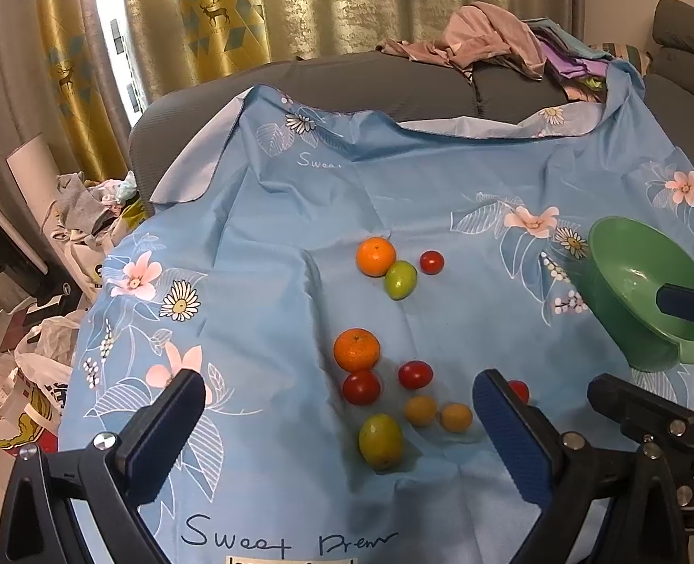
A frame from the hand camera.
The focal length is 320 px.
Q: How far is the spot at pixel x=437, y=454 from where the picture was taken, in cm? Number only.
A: 22
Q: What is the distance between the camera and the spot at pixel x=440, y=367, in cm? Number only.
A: 29
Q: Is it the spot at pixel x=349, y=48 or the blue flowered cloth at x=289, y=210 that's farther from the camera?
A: spot at pixel x=349, y=48
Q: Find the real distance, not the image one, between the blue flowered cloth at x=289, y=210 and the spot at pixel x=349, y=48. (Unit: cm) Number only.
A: 76
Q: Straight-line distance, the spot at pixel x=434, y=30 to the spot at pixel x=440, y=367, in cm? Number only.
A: 113
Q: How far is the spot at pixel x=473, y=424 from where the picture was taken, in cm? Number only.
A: 24
